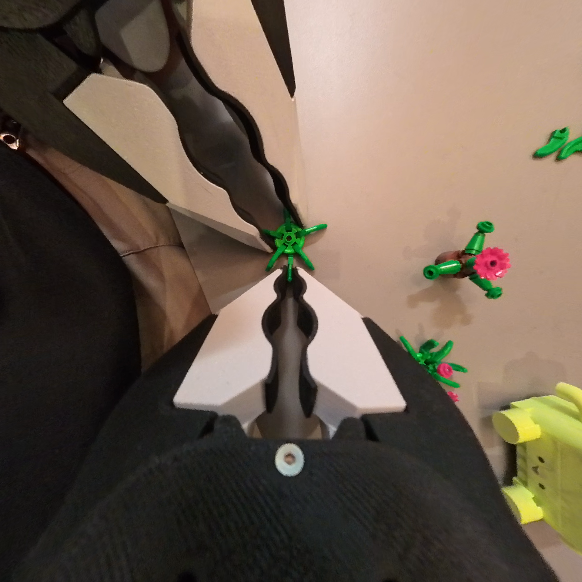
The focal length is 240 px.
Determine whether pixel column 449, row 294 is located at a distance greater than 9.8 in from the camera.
no

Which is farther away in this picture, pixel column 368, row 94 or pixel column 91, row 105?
It would be pixel column 368, row 94.

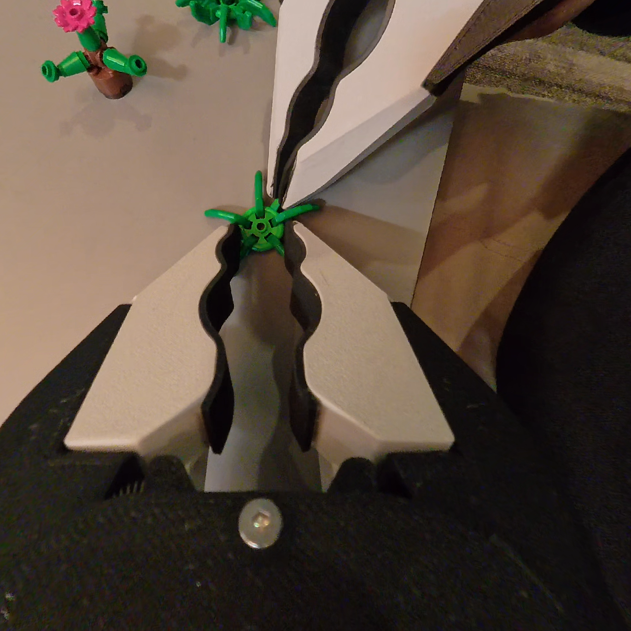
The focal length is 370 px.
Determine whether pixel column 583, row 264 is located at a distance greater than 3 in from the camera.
yes

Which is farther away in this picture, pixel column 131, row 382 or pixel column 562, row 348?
It would be pixel column 562, row 348.

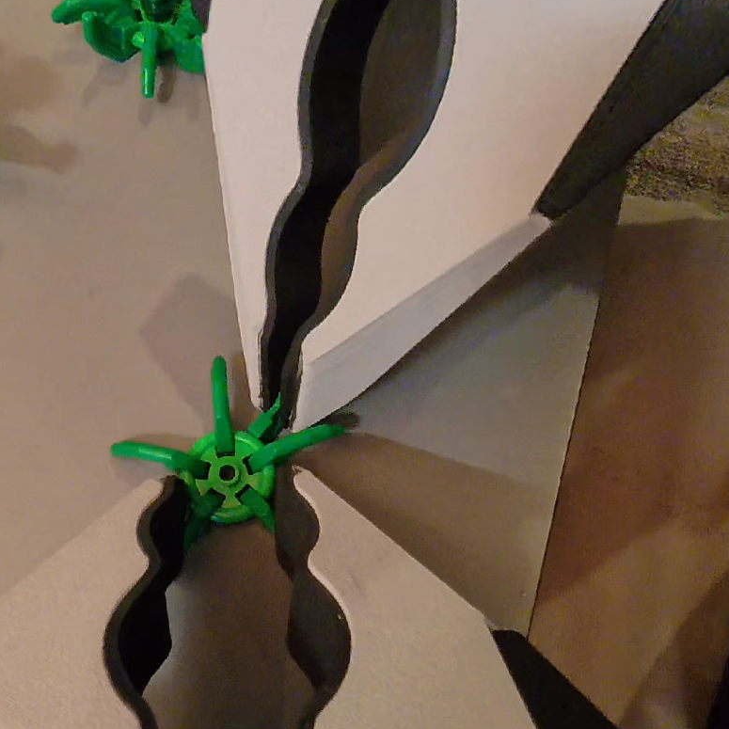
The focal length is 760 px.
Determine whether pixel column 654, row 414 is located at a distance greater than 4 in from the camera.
yes

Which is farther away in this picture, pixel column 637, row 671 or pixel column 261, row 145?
It would be pixel column 637, row 671.

